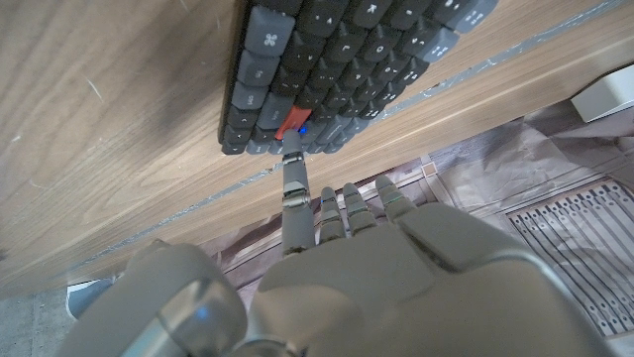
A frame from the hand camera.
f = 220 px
Q1. For my depth test, please say which of the keyboard seen at (347,59) and pixel (205,233) is the farther object.
A1. I'd go with pixel (205,233).

Q2. Measure the straight-line distance from pixel (182,178) to pixel (377,51). Measure in cm.
A2. ~21.6 centimeters

Q3. how far is pixel (500,54) from pixel (143,199) in real life
Measure in cm.
A3. Around 38.3 centimeters.

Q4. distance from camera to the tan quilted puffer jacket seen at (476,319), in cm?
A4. I'd need a view that shows the tan quilted puffer jacket, and this one doesn't.

